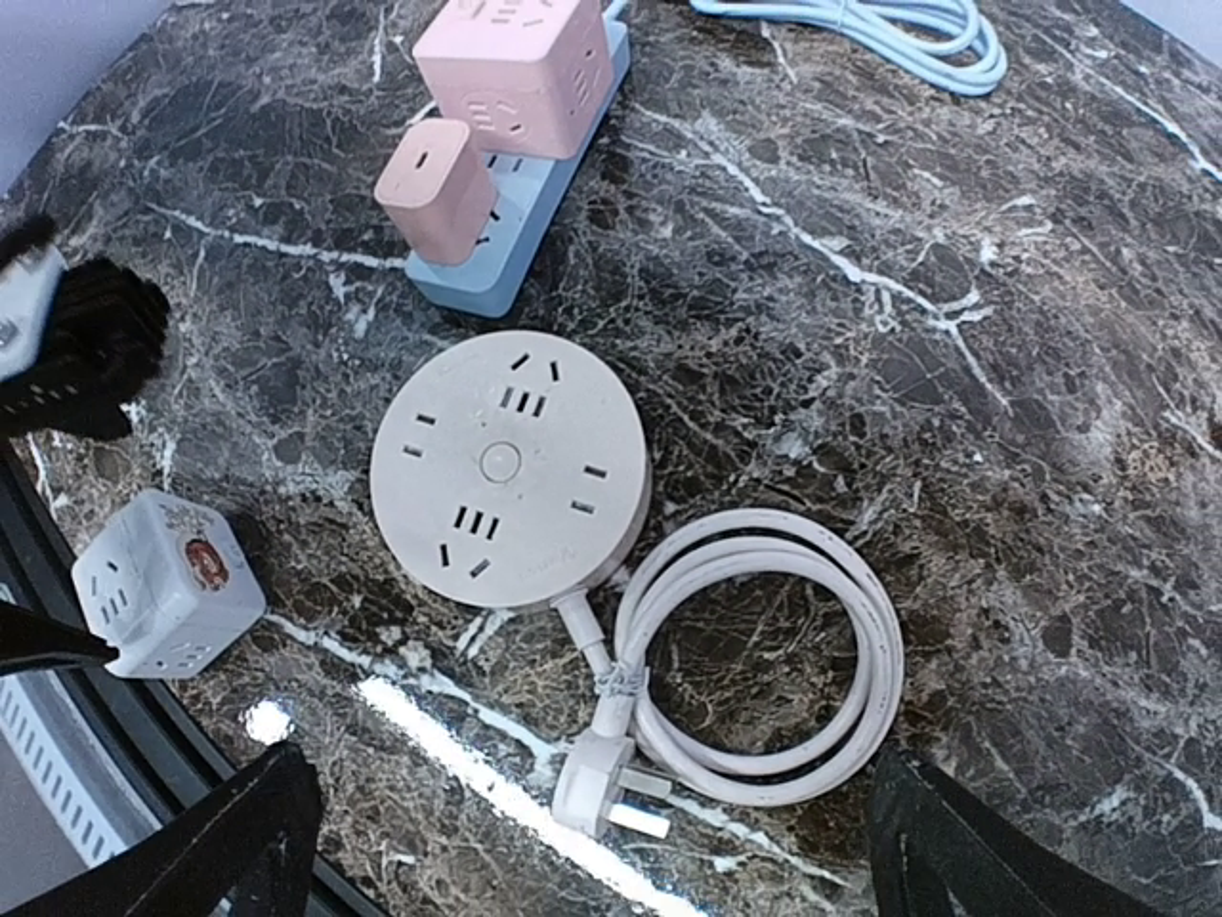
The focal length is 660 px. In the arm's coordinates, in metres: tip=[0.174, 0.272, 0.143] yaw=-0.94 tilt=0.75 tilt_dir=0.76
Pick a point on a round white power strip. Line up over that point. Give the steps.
Round white power strip: pixel (510, 457)
Spot straight below the gripper: (640, 720)
Offset right in the image: about -0.042 m
Offset up in the image: about 0.090 m
Image right, in the arm's axes = (cos(yaw), sin(yaw)) = (cos(-0.94), sin(-0.94)) = (0.590, -0.808)
Image up, in the arm's axes = (-sin(yaw), cos(yaw)) = (0.808, 0.590)
Move = offset right * image right + offset up * image up = -0.042 * (0.590, -0.808) + 0.090 * (0.808, 0.590) = (0.048, 0.087) m
New position = tip + move = (0.174, 0.272) + (0.048, 0.087) = (0.222, 0.359) m
Distance to move = sqrt(0.048^2 + 0.087^2) = 0.099 m
Lined up already (within 0.02 m)? 0.099 >= 0.02, so no
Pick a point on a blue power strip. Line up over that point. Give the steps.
Blue power strip: pixel (482, 287)
Spot straight below the gripper: (640, 720)
Offset right in the image: about -0.056 m
Offset up in the image: about 0.160 m
Image right, in the arm's axes = (cos(yaw), sin(yaw)) = (cos(-0.94), sin(-0.94)) = (0.590, -0.808)
Image up, in the arm's axes = (-sin(yaw), cos(yaw)) = (0.808, 0.590)
Move = offset right * image right + offset up * image up = -0.056 * (0.590, -0.808) + 0.160 * (0.808, 0.590) = (0.096, 0.140) m
New position = tip + move = (0.174, 0.272) + (0.096, 0.140) = (0.270, 0.412) m
Distance to move = sqrt(0.096^2 + 0.140^2) = 0.170 m
Lined up already (within 0.02 m)? 0.170 >= 0.02, so no
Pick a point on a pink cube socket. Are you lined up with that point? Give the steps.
Pink cube socket: pixel (516, 67)
Spot straight below the gripper: (640, 720)
Offset right in the image: about -0.033 m
Offset up in the image: about 0.221 m
Image right, in the arm's axes = (cos(yaw), sin(yaw)) = (cos(-0.94), sin(-0.94)) = (0.590, -0.808)
Image up, in the arm's axes = (-sin(yaw), cos(yaw)) = (0.808, 0.590)
Move = offset right * image right + offset up * image up = -0.033 * (0.590, -0.808) + 0.221 * (0.808, 0.590) = (0.159, 0.157) m
New position = tip + move = (0.174, 0.272) + (0.159, 0.157) = (0.333, 0.429) m
Distance to move = sqrt(0.159^2 + 0.157^2) = 0.223 m
Lined up (within 0.02 m)? 0.223 >= 0.02, so no
